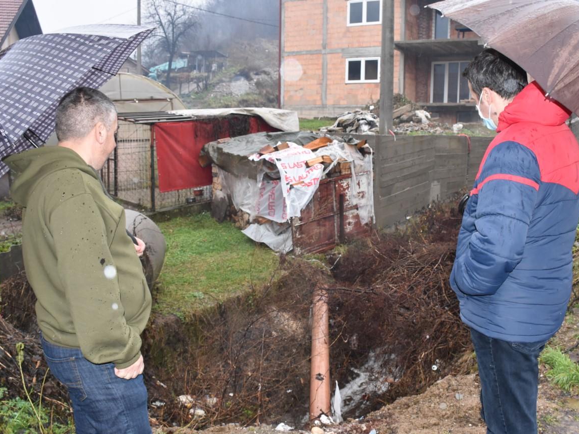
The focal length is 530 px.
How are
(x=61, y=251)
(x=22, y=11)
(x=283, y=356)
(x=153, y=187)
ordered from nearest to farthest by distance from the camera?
(x=61, y=251)
(x=283, y=356)
(x=153, y=187)
(x=22, y=11)

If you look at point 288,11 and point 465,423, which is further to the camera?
point 288,11

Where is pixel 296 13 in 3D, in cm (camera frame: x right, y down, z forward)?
(32, -902, 2345)

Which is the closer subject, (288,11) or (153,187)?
(153,187)

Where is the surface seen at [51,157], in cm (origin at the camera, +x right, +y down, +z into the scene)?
(-86, -22, 196)

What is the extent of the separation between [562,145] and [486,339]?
0.82 m

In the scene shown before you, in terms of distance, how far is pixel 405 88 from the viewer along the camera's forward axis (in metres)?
22.6

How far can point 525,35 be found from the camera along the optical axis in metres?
1.97

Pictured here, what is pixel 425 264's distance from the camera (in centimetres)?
542

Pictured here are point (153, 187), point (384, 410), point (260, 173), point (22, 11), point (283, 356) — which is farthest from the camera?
point (22, 11)

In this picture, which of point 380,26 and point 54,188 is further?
point 380,26

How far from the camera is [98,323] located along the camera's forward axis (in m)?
1.85

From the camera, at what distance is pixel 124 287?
2026 millimetres

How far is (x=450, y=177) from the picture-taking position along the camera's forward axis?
1224cm

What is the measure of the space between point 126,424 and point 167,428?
6.37 ft

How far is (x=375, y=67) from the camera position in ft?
72.9

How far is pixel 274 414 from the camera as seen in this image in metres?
5.05

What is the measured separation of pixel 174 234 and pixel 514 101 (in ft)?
25.2

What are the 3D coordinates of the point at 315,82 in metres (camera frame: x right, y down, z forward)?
(1.17, -6.01, 23.50)

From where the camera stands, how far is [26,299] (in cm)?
517

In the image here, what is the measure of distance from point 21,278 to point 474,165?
10.4 meters

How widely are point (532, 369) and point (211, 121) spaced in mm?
9061

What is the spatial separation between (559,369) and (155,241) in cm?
414
